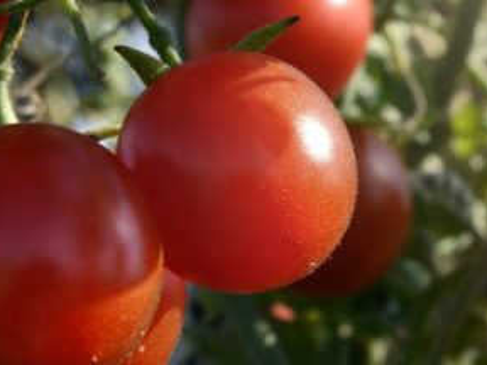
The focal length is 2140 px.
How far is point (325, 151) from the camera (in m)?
0.306
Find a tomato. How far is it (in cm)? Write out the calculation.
Location: (240, 171)
Edges: (178, 66), (303, 274)
Span in pixels = √((303 − 178)² + (274 − 66)²) = 243 px
Physical span ≈ 3.4 cm
Depth = focal length × physical span / span in pixels = 2140 × 3.4 / 243 = 29.9 cm
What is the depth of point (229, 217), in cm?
29.9
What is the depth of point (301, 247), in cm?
30.4
